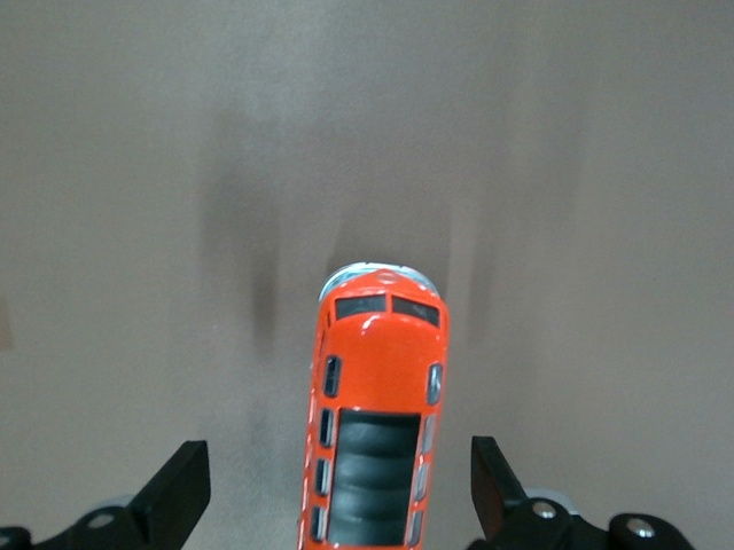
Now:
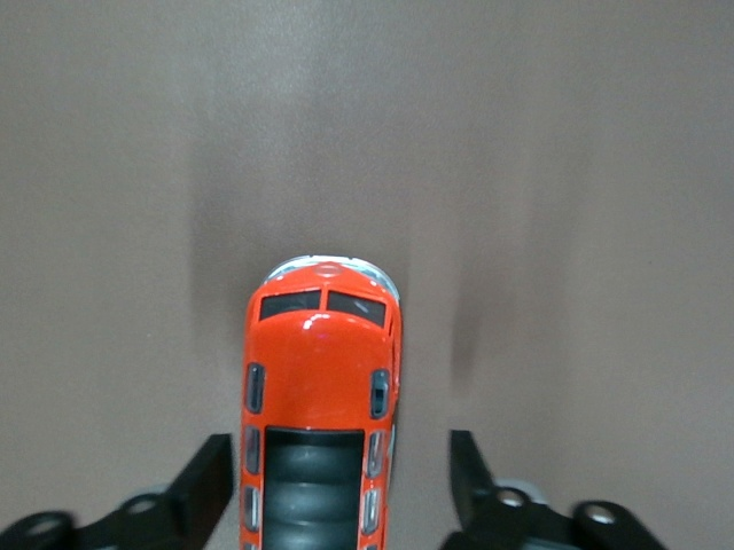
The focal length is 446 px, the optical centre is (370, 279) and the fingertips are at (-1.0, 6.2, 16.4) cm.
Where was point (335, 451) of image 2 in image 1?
[395, 430]
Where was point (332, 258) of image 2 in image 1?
[384, 265]
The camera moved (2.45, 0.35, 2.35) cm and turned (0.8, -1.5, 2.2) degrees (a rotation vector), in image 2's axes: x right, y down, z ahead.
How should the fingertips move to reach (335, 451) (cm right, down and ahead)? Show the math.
Match in image 1: (395, 430)
Lens distortion: small
With the camera's turn undone = (395, 430) rotated by (-0.8, 1.5, -2.2) degrees = (413, 436)
Parallax in x = 413 − 335 = 78 px
Pixels from centre = 413 − 370 = 43 px
Depth = (focal length × move right − pixels from centre × move ahead) ÷ parallax = (446 × 2.45 − 43 × 2.35) ÷ 78 = (1092.7 − 101.05) ÷ 78 = 991.65 ÷ 78 = 12.7 cm
Right of the camera = (x − centre x) × depth ÷ focal length = (335 − 370) × 12.7 ÷ 446 = -1.0 cm
Down from the camera = (y − centre y) × depth ÷ focal length = (451 − 279) × 12.7 ÷ 446 = 4.9 cm
From the fingertips = (right, down, depth) − fingertips = (-1.0, 4.9, 12.7) − (-1.0, 6.2, 16.4) = (0.0, -1.3, -3.7) cm
Is that point where the fingertips would close? maybe
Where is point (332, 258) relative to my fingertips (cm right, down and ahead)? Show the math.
Match in image 1: (384, 265)
Lens distortion: small
With the camera's turn undone = (384, 265) rotated by (-0.8, 1.5, -2.2) degrees = (395, 270)
Parallax in x = 395 − 332 = 63 px
Pixels from centre = 395 − 370 = 25 px
Depth = (focal length × move right − pixels from centre × move ahead) ÷ parallax = (446 × 2.45 − 25 × 2.35) ÷ 63 = (1092.7 − 58.75) ÷ 63 = 1033.95 ÷ 63 = 16.4 cm
Right of the camera = (x − centre x) × depth ÷ focal length = (332 − 370) × 16.4 ÷ 446 = -1.4 cm
Down from the camera = (y − centre y) × depth ÷ focal length = (258 − 279) × 16.4 ÷ 446 = -0.8 cm
From the fingertips = (right, down, depth) − fingertips = (-1.4, -0.8, 16.4) − (-1.0, 6.2, 16.4) = (-0.4, -7.0, 0.0) cm
Is that point where the fingertips would close? no
